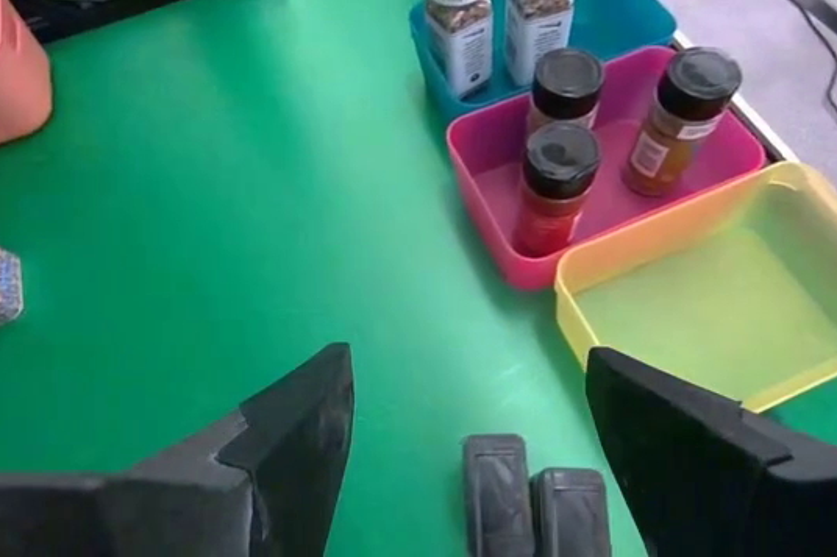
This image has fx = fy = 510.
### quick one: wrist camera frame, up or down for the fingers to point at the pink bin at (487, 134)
Up, toward the pink bin at (487, 134).

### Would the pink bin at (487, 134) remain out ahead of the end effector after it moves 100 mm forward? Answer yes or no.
yes

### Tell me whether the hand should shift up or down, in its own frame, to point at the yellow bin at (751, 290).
It's down.

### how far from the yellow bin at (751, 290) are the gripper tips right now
About 333 mm.

